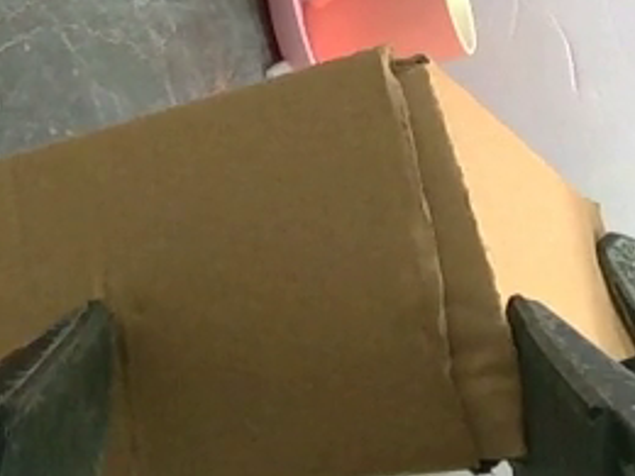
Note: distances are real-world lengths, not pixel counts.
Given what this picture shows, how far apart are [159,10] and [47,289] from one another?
33.9 cm

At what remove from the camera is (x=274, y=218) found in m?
0.142

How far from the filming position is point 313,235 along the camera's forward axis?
5.51 inches

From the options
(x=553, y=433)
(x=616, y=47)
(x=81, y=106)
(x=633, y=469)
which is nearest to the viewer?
(x=633, y=469)

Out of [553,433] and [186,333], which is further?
[186,333]

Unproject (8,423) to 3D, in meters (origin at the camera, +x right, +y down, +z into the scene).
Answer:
(-0.031, 0.019, 0.098)

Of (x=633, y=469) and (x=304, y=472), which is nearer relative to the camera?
(x=633, y=469)

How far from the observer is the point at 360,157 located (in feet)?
0.453

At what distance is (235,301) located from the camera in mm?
143

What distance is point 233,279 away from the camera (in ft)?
0.471

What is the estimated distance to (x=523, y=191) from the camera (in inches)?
9.19

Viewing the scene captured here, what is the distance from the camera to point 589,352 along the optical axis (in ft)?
0.388

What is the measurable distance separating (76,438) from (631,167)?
2.271 feet

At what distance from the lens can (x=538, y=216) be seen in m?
0.247

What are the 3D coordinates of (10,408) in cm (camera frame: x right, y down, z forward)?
(-3.2, 1.8, 10.0)

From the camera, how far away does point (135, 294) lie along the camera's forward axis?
0.149 metres

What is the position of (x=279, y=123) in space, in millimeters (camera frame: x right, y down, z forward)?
(-6, -17, 143)

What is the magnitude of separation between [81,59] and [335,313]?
0.288 meters

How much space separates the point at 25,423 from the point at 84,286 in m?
0.051

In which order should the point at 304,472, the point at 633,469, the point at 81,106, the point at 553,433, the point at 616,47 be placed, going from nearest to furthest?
1. the point at 633,469
2. the point at 553,433
3. the point at 304,472
4. the point at 81,106
5. the point at 616,47

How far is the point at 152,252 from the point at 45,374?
3.9cm
